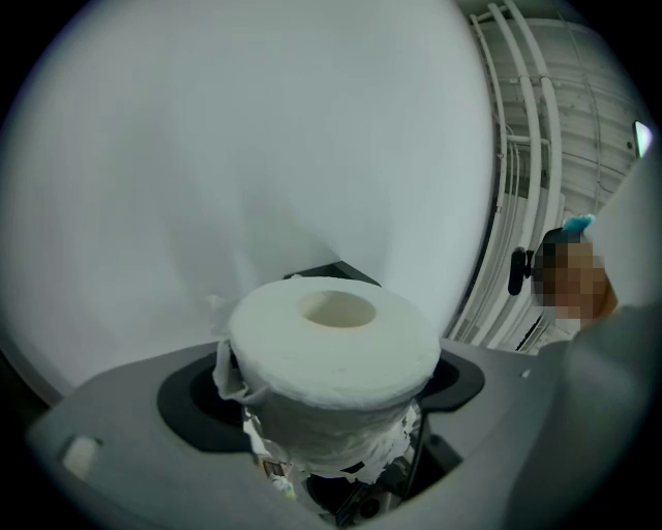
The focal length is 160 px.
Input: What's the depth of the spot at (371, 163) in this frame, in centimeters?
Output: Approximately 22.3 centimeters.
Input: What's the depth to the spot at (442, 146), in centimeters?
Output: Approximately 31.2 centimeters.
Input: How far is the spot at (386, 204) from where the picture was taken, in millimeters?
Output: Approximately 269 millimeters.
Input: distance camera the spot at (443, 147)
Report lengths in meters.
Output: Approximately 0.315 meters.
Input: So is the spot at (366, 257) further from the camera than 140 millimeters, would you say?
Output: Yes.
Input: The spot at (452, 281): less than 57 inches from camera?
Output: Yes.
